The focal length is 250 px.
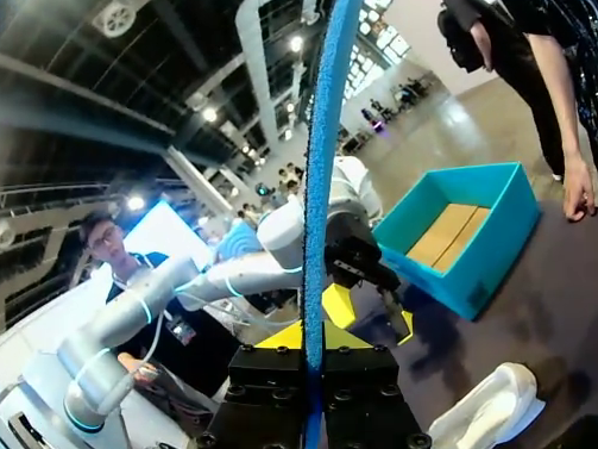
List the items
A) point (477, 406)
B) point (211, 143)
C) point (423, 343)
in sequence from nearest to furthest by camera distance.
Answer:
point (477, 406)
point (423, 343)
point (211, 143)

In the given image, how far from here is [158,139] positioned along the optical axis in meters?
5.56

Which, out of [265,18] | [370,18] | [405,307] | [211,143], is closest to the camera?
[405,307]

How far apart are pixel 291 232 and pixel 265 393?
378mm

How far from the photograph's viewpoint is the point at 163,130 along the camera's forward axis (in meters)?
5.68

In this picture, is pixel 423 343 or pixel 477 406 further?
pixel 423 343

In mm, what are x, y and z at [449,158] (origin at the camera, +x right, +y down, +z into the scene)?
(1960, -874, 2772)

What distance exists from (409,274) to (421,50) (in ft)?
20.39

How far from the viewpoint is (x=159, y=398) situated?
2.07m

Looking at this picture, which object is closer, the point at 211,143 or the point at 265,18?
the point at 265,18

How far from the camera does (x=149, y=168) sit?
5933 mm

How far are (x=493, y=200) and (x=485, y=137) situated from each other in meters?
2.78

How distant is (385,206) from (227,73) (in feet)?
17.33

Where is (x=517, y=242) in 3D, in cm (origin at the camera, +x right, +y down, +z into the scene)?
(42.9, 3.3, 35.3)

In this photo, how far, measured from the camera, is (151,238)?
172.1 centimetres

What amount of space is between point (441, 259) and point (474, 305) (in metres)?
0.22

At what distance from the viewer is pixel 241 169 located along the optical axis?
25.560 feet

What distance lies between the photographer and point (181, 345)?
79.3cm

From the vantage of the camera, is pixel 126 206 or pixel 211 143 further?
pixel 211 143

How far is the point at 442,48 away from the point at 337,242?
19.655 feet

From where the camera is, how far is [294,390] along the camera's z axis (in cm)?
6.9

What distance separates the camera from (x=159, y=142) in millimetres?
5593

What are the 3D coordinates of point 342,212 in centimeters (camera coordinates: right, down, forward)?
(6.4, -1.8, 36.3)
